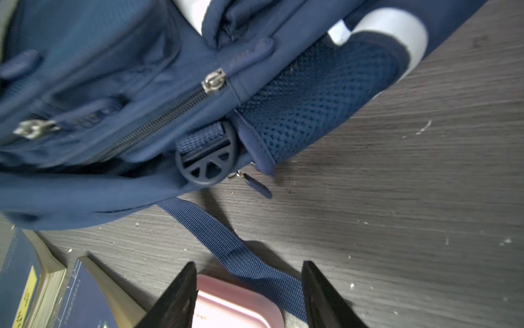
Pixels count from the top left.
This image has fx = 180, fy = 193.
(1) Which way should the gripper move sideways to bump into the book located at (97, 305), right or left, from the camera's view?
[A] left
[B] right
Solution: [A] left
(2) Would a sideways shift to the camera's right take the gripper toward or away from the book?
[A] away from
[B] toward
Solution: [A] away from
